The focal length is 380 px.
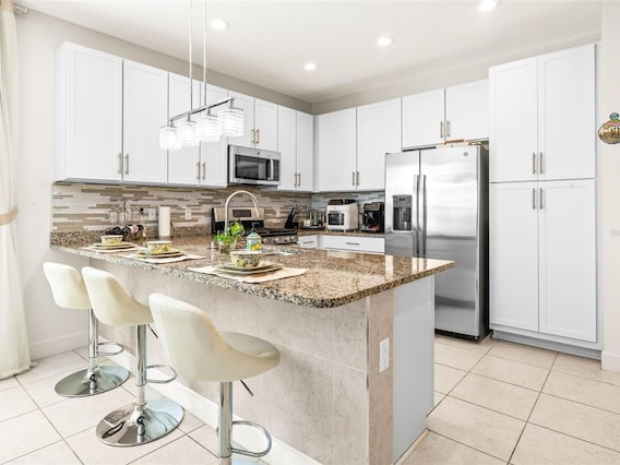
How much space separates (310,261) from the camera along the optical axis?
6.78ft

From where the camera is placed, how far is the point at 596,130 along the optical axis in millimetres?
2982

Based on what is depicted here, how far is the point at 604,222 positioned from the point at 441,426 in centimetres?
196

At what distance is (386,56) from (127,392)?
12.0ft

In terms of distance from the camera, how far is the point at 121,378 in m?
2.63

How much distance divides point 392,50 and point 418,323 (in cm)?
286

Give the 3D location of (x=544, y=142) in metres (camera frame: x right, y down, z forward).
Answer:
(1.93, -0.74, 3.22)

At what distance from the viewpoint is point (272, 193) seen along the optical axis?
491cm

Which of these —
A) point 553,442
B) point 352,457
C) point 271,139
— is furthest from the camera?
point 271,139

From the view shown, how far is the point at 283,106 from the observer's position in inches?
191

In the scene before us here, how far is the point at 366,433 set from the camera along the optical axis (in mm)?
1467

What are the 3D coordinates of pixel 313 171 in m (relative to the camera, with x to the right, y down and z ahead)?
(0.05, -0.80, 5.06)

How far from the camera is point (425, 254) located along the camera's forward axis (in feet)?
12.1

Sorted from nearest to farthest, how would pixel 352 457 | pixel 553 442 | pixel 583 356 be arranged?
pixel 352 457 < pixel 553 442 < pixel 583 356

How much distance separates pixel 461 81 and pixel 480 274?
2.12 meters

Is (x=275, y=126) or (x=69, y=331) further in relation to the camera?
(x=275, y=126)

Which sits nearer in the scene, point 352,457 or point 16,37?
point 352,457

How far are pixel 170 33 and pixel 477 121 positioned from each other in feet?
9.71

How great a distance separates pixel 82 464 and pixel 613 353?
3.46 meters

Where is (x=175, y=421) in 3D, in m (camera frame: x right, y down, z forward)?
(-0.74, 1.04, 2.08)

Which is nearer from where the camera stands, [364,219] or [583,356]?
[583,356]

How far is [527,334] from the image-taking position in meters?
3.34

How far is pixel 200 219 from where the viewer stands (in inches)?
160
